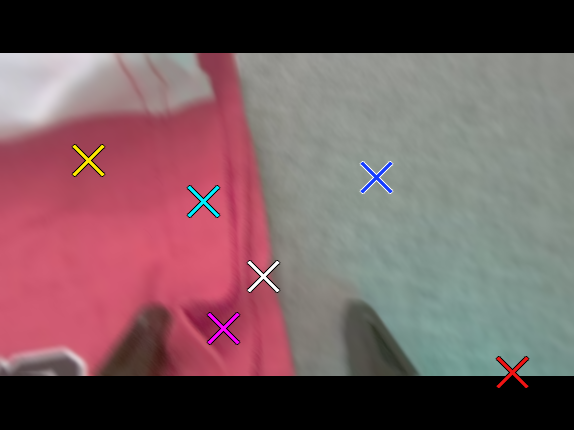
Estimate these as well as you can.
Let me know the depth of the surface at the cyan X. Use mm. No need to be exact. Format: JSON {"result_mm": 105}
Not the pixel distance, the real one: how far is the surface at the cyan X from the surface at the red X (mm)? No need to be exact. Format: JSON {"result_mm": 77}
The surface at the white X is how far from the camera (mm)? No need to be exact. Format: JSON {"result_mm": 97}
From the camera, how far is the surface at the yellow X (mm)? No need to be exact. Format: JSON {"result_mm": 112}
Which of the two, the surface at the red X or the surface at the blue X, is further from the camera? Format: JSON {"result": "surface at the blue X"}
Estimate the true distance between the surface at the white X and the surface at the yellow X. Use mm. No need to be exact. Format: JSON {"result_mm": 56}
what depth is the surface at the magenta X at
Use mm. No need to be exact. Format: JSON {"result_mm": 91}
